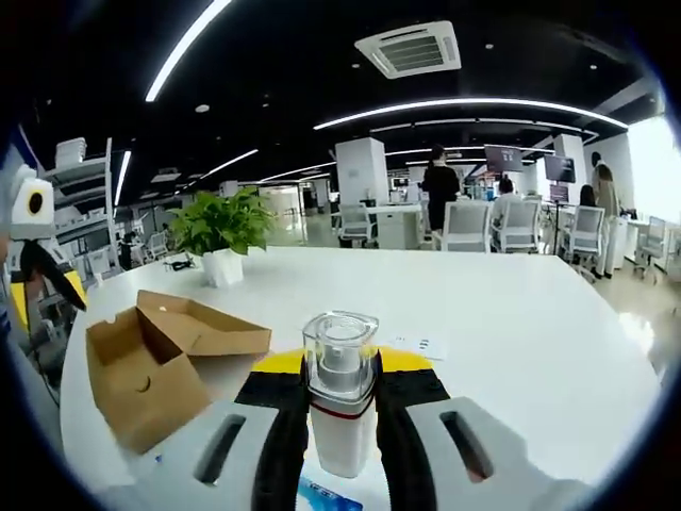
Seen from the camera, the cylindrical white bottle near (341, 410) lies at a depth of 7.6 cm.
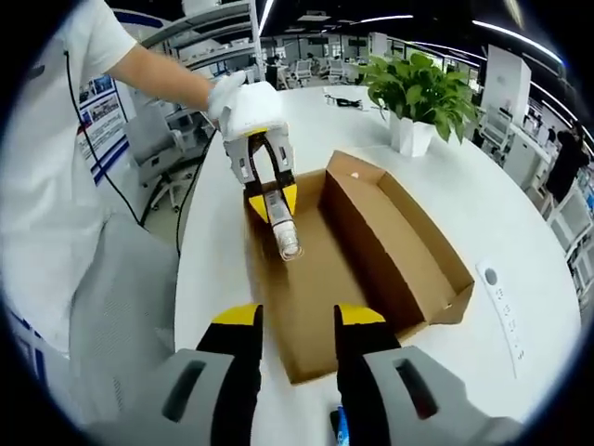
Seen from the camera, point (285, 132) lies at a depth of 24.1 cm.
